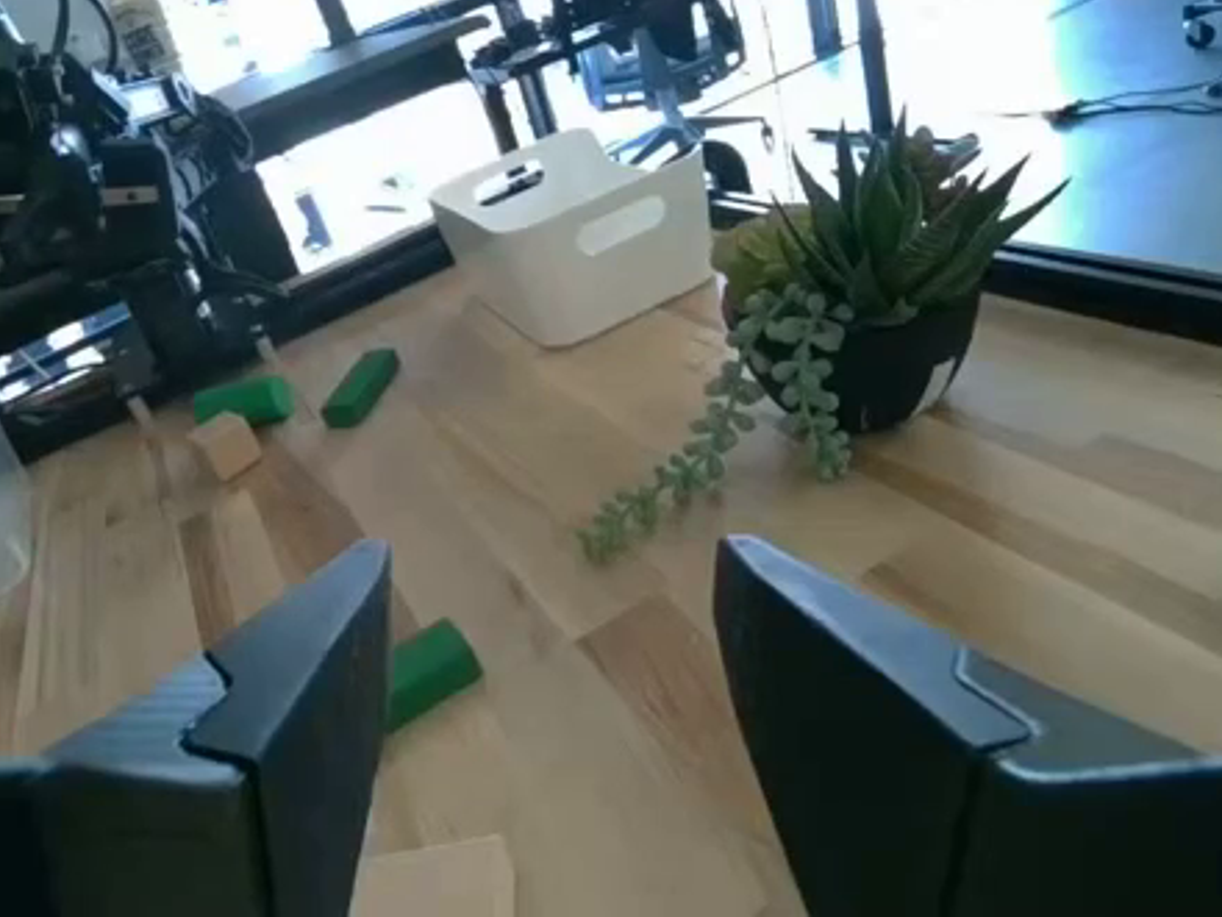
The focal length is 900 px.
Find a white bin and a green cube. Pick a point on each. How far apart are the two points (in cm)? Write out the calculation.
White bin: pixel (581, 248), depth: about 52.6 cm
Green cube: pixel (259, 398), depth: about 60.0 cm
Gap across the image: about 22.3 cm
Depth gap = 60.0 - 52.6 = 7.4 cm
Total distance = sqrt(gap across the image^2 + depth gap^2) = sqrt(22.3^2 + 7.4^2) = 23.5 cm
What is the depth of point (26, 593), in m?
0.507
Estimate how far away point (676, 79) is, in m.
3.276
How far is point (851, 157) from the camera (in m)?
0.359
